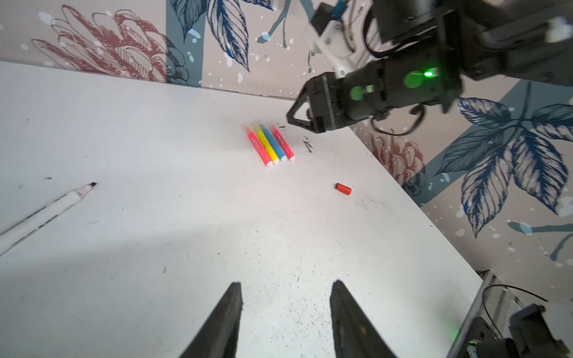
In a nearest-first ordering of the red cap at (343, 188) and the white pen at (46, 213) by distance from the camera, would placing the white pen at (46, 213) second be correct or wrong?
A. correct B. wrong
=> B. wrong
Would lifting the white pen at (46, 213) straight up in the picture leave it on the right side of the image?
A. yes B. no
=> B. no
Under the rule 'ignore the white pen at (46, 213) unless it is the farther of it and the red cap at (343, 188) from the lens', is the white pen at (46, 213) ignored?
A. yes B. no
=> A. yes
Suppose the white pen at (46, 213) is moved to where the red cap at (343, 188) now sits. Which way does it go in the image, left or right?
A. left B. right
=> B. right
